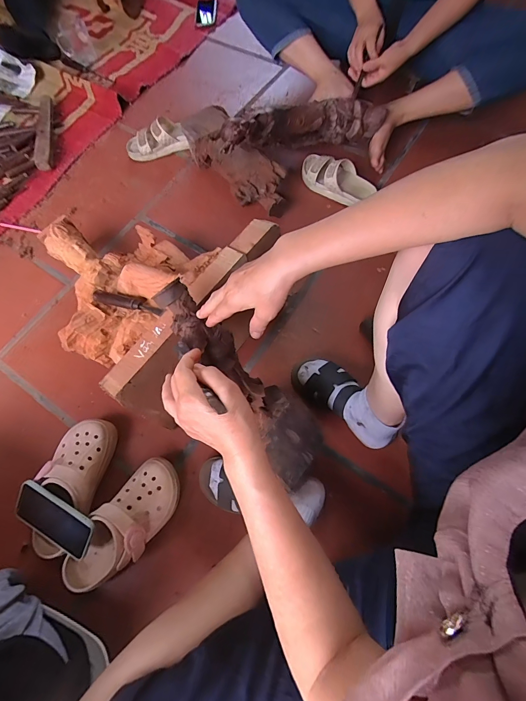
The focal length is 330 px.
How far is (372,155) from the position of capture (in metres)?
0.882

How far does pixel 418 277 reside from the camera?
1.061 ft

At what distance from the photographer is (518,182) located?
240mm

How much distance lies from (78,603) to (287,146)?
112.8cm

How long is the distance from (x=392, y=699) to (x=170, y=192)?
3.523ft

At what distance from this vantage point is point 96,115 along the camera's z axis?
1078mm

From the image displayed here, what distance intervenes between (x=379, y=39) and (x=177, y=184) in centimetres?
63.5

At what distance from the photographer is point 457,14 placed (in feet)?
2.577

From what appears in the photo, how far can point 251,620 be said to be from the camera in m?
0.385

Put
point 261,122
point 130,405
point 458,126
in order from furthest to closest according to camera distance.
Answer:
point 458,126 → point 261,122 → point 130,405

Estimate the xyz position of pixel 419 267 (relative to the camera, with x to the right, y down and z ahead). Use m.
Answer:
(0.154, -0.082, 0.320)

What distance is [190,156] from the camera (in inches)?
38.89

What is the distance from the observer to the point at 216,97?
1.068 meters

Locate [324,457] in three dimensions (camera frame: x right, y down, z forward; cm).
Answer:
(12.1, 20.9, 63.7)

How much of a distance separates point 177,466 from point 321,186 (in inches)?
30.98

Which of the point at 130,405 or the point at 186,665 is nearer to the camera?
the point at 186,665

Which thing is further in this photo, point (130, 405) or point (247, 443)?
point (130, 405)

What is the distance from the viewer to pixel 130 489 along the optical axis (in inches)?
23.68

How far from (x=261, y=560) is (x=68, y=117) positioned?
1.429m

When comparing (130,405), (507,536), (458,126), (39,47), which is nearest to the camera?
(507,536)

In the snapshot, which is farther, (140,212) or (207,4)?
(207,4)

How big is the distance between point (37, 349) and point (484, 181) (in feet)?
2.885

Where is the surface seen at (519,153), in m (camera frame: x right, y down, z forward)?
(0.192, -0.148, 0.244)
